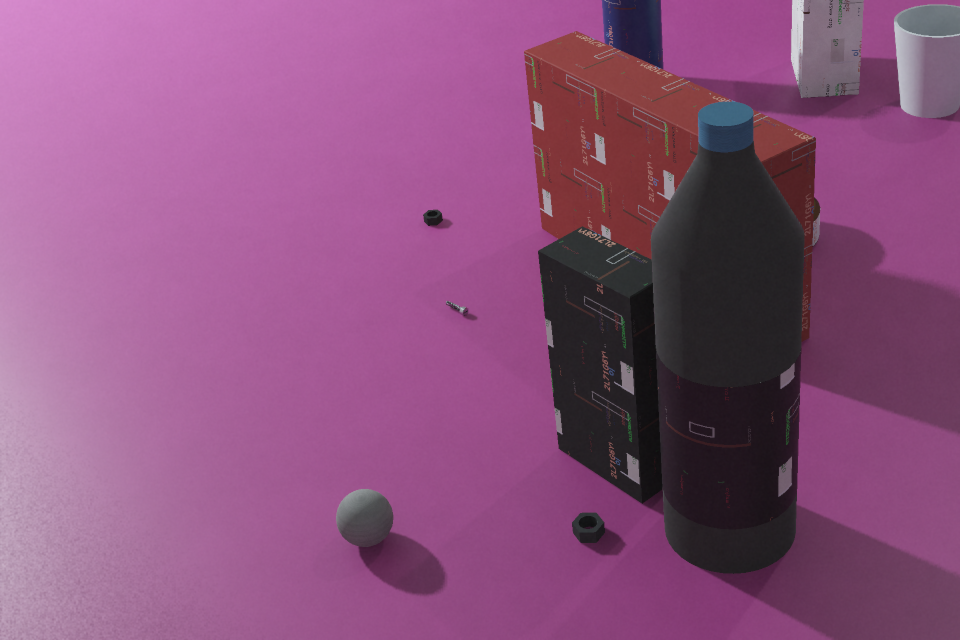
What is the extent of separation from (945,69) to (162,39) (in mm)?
1001

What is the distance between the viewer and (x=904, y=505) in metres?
0.900

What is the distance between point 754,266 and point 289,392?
1.560ft

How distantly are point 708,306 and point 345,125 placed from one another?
81.3cm

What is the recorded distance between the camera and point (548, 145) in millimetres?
1179

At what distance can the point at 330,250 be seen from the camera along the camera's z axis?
1264 mm

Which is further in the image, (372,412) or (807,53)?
(807,53)

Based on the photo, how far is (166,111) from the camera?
1.571m

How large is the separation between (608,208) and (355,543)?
0.388m

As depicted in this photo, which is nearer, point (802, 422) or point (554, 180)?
point (802, 422)

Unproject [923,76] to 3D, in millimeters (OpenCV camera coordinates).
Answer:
(440, -242, 1315)

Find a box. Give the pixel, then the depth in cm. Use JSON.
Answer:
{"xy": [603, 358], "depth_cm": 88.5}

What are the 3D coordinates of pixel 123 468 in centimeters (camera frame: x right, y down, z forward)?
(-27.7, 11.5, 102.9)

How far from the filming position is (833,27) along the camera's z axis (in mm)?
1363

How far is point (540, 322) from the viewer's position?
1.127 metres

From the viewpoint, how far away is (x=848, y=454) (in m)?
0.948

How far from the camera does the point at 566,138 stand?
114.7cm

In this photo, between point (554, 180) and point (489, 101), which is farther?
point (489, 101)
